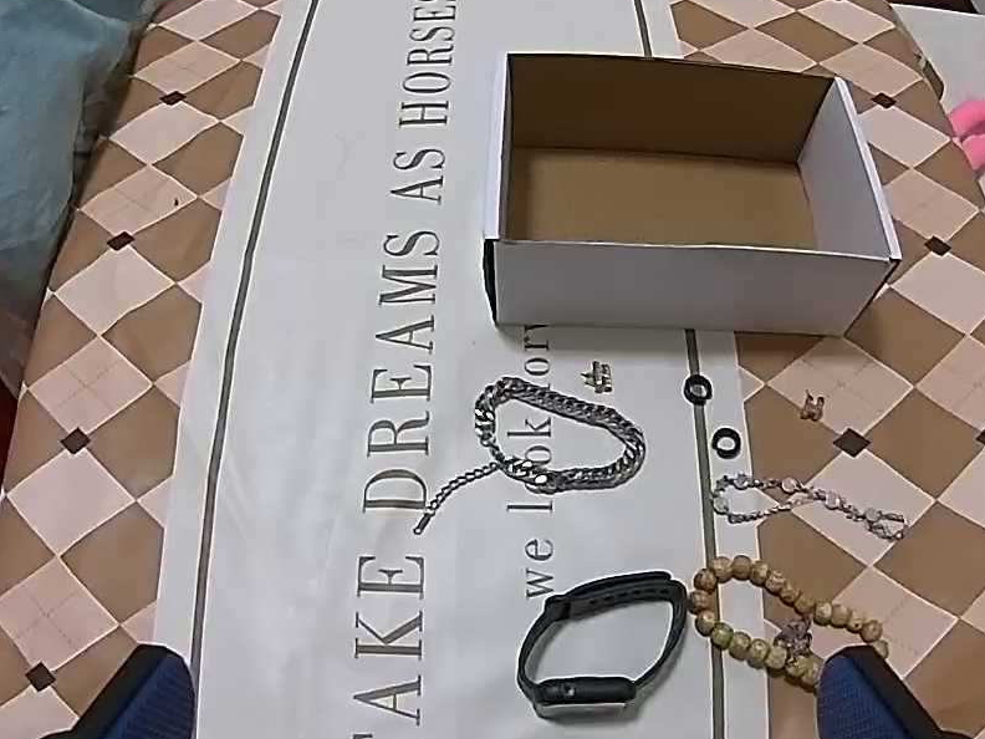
If the black smartwatch were picked up and set down at the tan diamond-pattern cloth seen at (933, 422), it would have traveled across the image to the right.
compared to the tan diamond-pattern cloth seen at (933, 422), the cardboard box seen at (651, 192) is more to the left in this shot.
Vertical direction in the photo, the black smartwatch to the tan diamond-pattern cloth seen at (933, 422): up.
